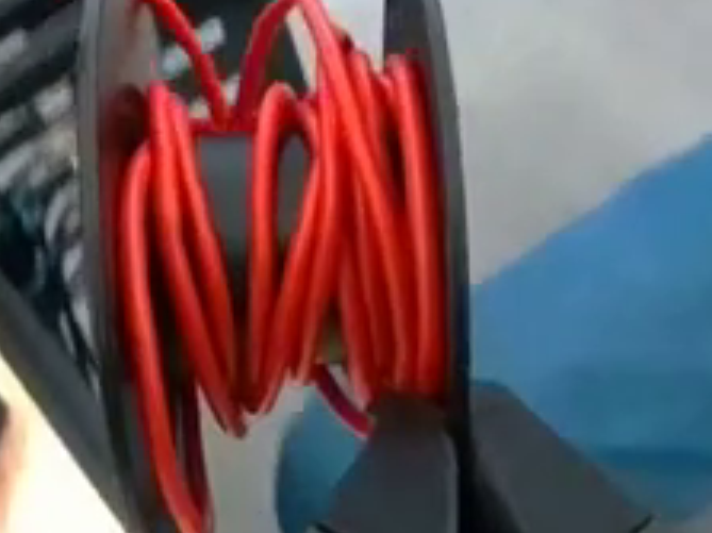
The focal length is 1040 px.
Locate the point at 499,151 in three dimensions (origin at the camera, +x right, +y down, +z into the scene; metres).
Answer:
(0.206, -0.165, 1.481)

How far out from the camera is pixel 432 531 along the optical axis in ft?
0.23

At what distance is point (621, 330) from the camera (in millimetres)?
480

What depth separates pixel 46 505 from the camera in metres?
0.41

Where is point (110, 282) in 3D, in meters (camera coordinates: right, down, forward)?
(-0.025, 0.002, 0.107)

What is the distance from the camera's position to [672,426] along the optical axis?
464mm

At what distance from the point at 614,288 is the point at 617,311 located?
1.3 centimetres

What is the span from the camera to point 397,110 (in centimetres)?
11.0

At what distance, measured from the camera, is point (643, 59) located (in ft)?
5.00

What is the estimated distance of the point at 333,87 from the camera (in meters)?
0.11

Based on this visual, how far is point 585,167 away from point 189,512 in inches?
54.05

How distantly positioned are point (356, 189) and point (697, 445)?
0.40 metres

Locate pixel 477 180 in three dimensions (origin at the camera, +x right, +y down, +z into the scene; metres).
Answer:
(0.172, -0.122, 1.462)

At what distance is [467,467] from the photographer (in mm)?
86

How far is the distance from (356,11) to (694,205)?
1.29 meters

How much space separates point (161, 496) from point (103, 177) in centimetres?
3.5

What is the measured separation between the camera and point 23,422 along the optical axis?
431mm
